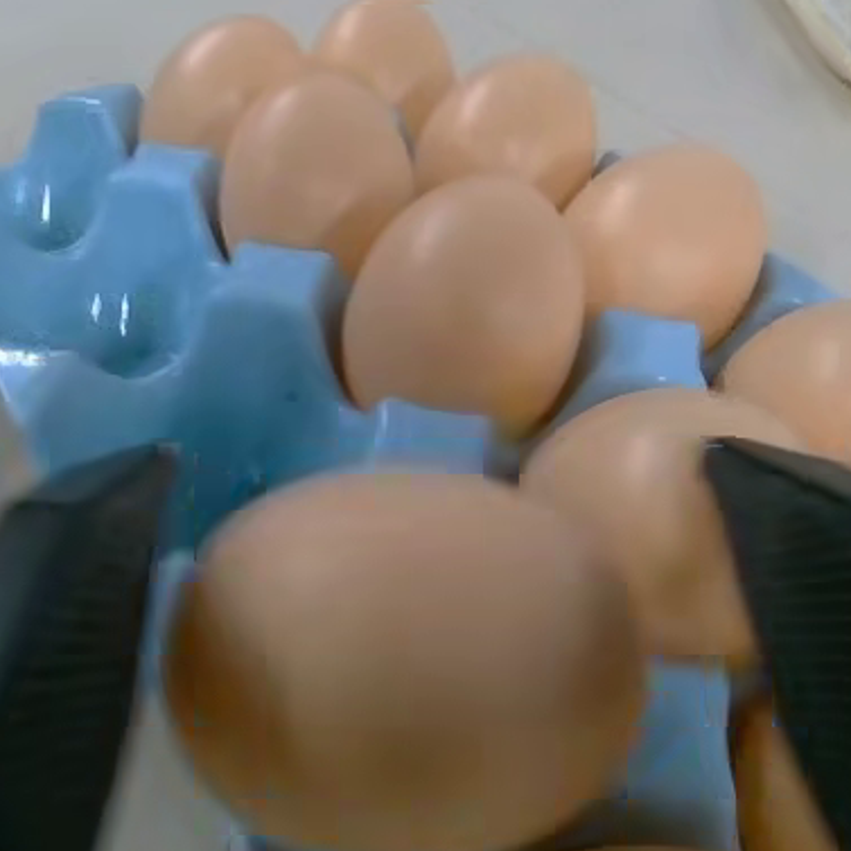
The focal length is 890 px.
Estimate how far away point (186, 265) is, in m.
0.18
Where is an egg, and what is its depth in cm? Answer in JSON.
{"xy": [407, 682], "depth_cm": 7.7}
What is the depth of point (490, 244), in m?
0.15
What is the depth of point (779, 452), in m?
0.10
